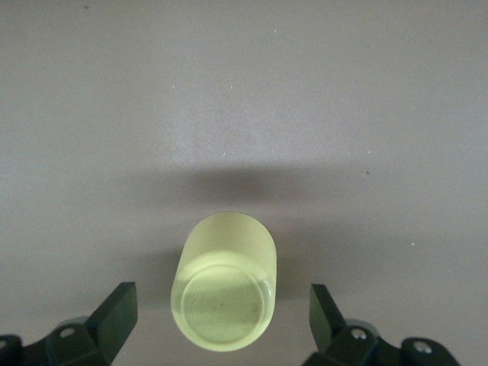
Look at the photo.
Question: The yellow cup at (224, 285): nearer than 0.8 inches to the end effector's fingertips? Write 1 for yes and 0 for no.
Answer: 1

